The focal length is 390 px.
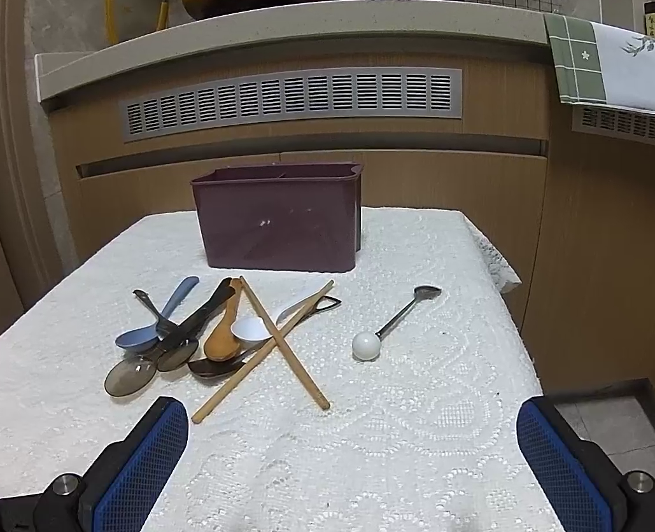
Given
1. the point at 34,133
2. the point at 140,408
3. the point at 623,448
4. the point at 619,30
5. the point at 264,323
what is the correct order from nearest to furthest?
the point at 140,408
the point at 264,323
the point at 619,30
the point at 34,133
the point at 623,448

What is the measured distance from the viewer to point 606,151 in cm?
52.6

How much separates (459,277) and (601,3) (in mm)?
1167

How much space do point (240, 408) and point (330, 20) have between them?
0.522 metres

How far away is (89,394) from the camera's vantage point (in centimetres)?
26.2

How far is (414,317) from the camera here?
13.34 inches

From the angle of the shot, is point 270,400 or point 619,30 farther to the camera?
point 619,30

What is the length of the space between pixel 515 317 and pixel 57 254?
95.1cm

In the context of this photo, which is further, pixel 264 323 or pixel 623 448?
pixel 623 448

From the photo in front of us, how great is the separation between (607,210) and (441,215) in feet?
1.071

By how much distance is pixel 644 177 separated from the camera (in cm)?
52.7

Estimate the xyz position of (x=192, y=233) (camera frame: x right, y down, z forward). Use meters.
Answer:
(-0.205, -0.050, 0.570)

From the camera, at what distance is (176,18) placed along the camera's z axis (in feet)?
3.179

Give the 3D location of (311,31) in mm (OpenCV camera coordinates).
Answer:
(-29, -348, 506)

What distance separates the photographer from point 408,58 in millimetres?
528

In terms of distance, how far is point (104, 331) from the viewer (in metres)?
0.342

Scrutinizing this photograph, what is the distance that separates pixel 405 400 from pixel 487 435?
61 millimetres

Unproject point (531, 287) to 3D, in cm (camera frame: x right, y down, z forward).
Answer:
(37.8, 3.7, 65.7)

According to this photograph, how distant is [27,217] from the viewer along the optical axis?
601 mm

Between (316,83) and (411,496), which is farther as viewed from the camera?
(316,83)

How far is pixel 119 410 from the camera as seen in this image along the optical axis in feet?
0.812

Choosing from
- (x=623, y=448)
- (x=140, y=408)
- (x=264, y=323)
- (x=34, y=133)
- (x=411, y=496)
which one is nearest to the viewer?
(x=411, y=496)

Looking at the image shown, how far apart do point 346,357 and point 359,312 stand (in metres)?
0.065
